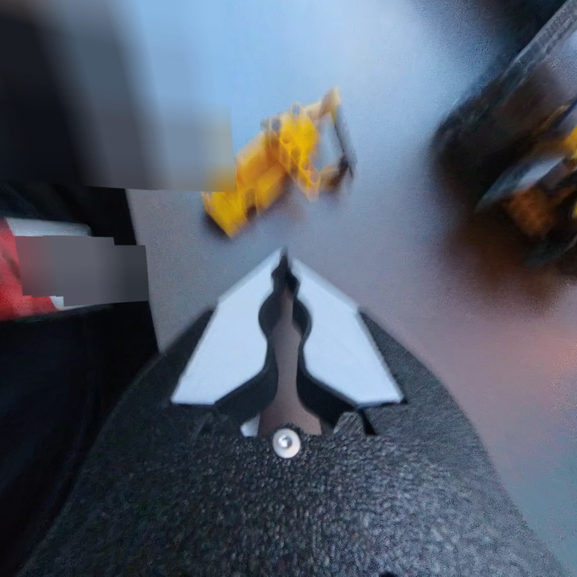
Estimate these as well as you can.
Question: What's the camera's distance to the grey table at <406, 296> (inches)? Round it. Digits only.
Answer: 7

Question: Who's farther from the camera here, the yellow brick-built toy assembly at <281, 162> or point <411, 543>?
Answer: yellow brick-built toy assembly at <281, 162>

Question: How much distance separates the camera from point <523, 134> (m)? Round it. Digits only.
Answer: 0.14

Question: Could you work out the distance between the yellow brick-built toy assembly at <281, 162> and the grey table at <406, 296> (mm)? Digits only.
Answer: 130

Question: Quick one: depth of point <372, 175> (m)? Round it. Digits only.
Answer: 0.18

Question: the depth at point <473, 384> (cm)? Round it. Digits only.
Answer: 19

